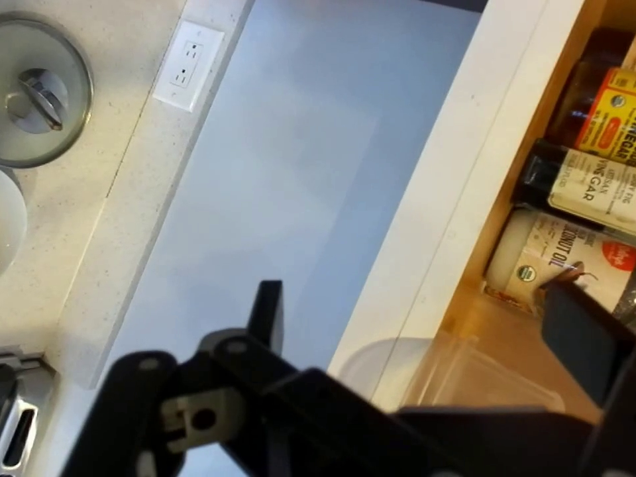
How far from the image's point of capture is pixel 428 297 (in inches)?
10.94

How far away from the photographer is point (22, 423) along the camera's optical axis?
71.0 centimetres

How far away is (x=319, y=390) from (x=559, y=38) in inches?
10.25

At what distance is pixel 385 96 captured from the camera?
2.048 feet

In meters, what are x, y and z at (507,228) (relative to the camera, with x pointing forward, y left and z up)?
(0.405, -0.158, 0.009)

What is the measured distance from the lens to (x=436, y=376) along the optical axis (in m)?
0.287

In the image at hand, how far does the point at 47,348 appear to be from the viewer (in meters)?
0.762

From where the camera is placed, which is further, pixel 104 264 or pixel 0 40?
pixel 104 264

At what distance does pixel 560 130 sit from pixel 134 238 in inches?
23.12

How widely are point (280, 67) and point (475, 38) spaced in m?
0.435

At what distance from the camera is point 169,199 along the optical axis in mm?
719

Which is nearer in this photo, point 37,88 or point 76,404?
point 37,88

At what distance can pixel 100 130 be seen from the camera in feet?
2.246

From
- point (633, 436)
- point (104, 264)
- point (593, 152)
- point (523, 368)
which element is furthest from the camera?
point (104, 264)

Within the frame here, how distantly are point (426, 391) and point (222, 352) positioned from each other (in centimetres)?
19.9

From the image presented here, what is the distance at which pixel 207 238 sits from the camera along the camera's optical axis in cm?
69.6

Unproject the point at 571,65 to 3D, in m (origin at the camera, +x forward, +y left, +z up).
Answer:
(0.362, -0.189, 0.129)

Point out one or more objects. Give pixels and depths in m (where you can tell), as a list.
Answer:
- clear bowl [481,373]
- coconut oil jar [581,265]: 0.376 m
